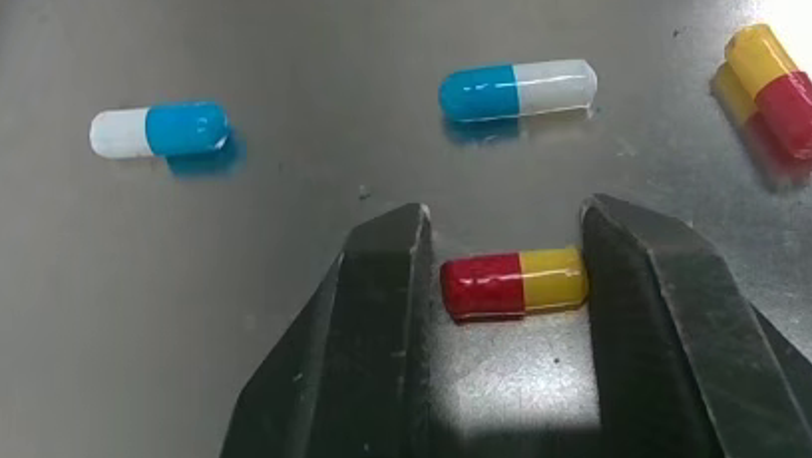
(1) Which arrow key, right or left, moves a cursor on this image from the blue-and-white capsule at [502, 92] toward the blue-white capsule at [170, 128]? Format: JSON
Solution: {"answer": "left"}
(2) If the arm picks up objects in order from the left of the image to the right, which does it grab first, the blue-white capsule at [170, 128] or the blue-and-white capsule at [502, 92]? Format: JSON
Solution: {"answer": "the blue-white capsule"}
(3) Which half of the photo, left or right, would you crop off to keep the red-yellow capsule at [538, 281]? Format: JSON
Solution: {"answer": "left"}
